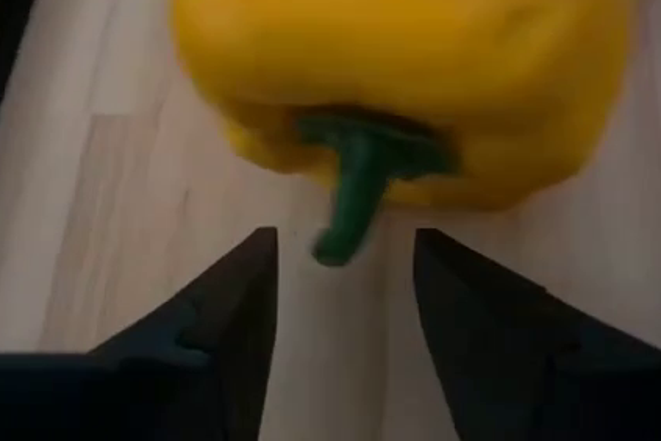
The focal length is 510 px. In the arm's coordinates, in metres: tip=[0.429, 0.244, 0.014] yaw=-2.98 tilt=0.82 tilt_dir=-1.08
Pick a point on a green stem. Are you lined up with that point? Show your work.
Green stem: pixel (355, 193)
Spot straight below the gripper: (363, 259)
Gap right in the image ≈ 0.008 m
Gap up in the image ≈ 0.004 m
Image right, in the arm's axes = (cos(yaw), sin(yaw)) = (cos(-2.98), sin(-2.98)) = (-0.987, -0.161)
Image up, in the arm's axes = (-sin(yaw), cos(yaw)) = (0.161, -0.987)
Move = gap right × image right + gap up × image up = 0.008 × (-0.987, -0.161) + 0.004 × (0.161, -0.987) = (-0.007, -0.005) m
Target = tip + move = (0.429, 0.244) + (-0.007, -0.005) = (0.422, 0.239) m
Length of the move = √((-0.007)² + (-0.005)²) = 0.009 m
Lined up (within 0.02 m)? 0.009 < 0.02, so yes
